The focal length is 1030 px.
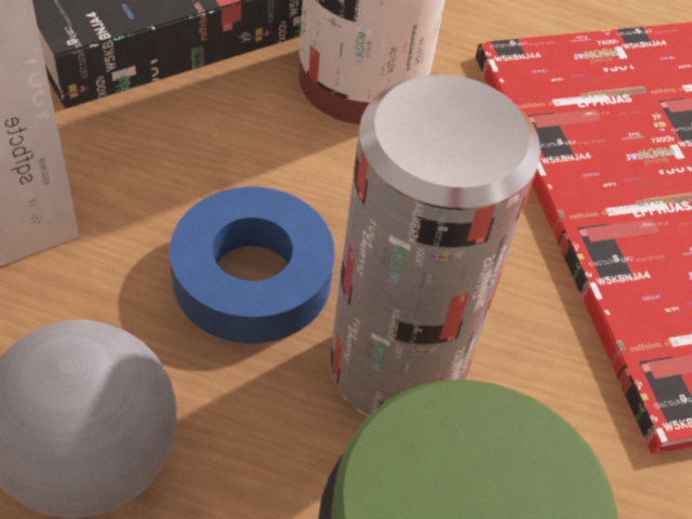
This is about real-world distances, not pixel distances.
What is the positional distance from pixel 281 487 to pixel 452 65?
241mm

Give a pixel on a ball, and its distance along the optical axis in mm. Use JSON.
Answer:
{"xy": [82, 418], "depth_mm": 312}

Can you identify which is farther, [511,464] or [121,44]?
[121,44]

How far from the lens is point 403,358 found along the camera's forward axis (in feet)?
1.135

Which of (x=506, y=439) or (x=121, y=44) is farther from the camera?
(x=121, y=44)

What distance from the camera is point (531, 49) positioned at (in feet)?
1.673

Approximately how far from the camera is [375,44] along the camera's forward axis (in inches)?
17.46

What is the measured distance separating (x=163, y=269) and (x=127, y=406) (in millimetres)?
111

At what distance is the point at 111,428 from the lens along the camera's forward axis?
316 mm

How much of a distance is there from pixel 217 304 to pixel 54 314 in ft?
0.222

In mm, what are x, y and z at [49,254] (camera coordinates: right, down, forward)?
(-122, -2, 422)

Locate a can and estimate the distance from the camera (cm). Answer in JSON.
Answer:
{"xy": [426, 233], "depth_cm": 29.3}

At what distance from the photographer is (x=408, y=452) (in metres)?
0.254

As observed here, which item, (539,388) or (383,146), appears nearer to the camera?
(383,146)

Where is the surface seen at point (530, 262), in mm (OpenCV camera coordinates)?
(79, 1, 440)

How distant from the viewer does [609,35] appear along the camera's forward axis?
52.1 cm

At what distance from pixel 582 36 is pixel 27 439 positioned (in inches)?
13.49

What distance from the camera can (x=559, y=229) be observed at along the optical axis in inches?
17.48

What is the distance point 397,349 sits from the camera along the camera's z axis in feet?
1.125
